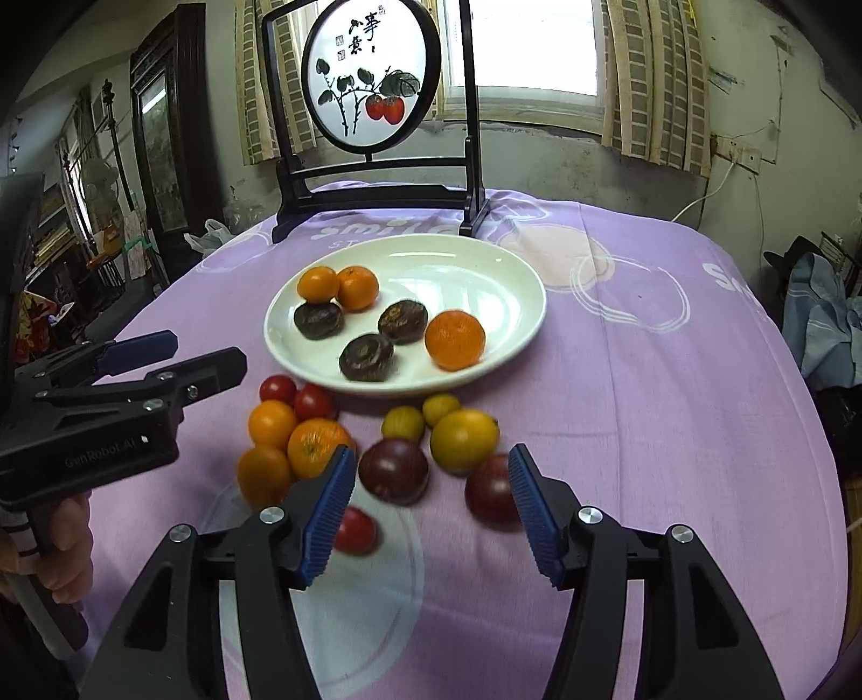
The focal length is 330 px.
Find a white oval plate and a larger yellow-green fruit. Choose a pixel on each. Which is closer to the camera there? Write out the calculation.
White oval plate: pixel (441, 271), depth ≈ 35.6 cm
Larger yellow-green fruit: pixel (465, 436), depth ≈ 18.0 cm
Compare the depths: 18.0 < 35.6
Closer to the camera: larger yellow-green fruit
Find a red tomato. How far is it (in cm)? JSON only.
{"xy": [357, 531], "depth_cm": 15.2}
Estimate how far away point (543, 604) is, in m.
0.132
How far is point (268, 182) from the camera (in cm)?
117.1
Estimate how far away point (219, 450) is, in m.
0.213
